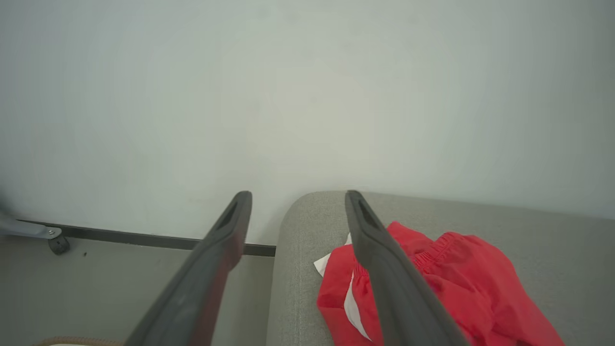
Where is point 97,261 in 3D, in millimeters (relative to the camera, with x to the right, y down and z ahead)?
(-644, 220, 686)

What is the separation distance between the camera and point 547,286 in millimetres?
351

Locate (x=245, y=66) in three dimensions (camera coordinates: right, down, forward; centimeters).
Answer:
(-12.2, -24.1, 45.2)

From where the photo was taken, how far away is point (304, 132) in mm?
527

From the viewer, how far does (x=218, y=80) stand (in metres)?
0.47

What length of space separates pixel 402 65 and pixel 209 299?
51.0cm

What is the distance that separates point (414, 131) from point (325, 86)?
224mm

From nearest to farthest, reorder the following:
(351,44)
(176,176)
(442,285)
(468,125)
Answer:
(442,285) → (351,44) → (468,125) → (176,176)

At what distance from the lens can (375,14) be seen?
39.8 cm

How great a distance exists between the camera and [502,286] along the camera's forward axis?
0.20m

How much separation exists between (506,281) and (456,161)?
427mm

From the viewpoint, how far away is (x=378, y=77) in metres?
0.46

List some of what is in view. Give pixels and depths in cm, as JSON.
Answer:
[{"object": "clothing", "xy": [456, 288], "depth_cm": 19.4}, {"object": "seat", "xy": [552, 230], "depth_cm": 49.5}]

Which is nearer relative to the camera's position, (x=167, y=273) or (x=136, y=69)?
(x=136, y=69)

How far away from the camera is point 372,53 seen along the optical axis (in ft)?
1.42

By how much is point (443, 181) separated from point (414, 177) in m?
0.08

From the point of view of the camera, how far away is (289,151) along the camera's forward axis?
55.7 centimetres

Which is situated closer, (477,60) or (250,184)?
(477,60)
